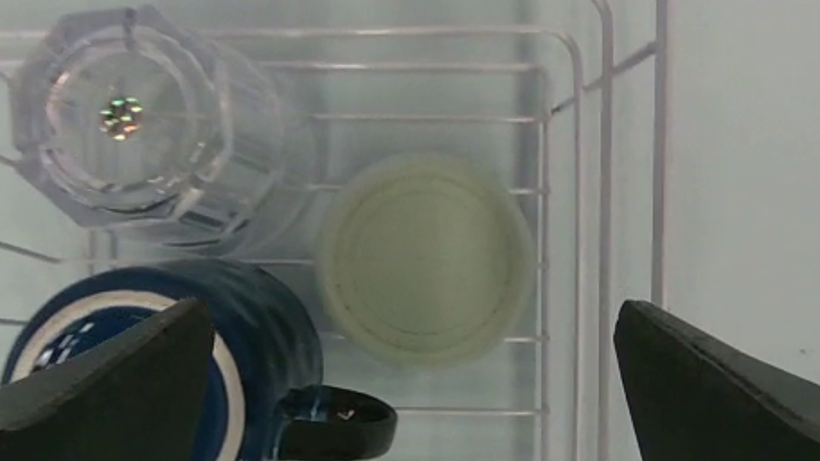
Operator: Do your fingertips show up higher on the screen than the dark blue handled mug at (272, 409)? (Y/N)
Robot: Y.
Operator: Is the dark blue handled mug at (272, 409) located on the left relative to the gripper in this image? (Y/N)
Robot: Y.
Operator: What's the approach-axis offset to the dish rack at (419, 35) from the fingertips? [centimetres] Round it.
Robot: Around 18 centimetres forward.
